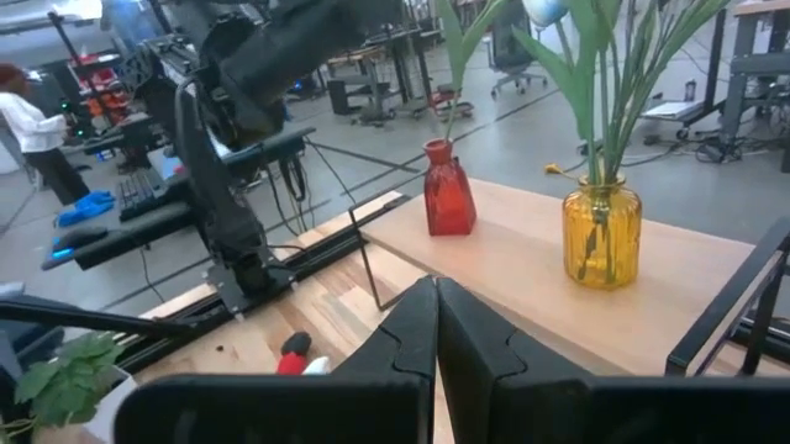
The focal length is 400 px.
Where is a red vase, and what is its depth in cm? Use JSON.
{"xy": [451, 211], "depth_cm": 48.1}
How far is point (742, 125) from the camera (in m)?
2.564
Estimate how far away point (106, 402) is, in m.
0.494
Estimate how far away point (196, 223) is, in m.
1.153
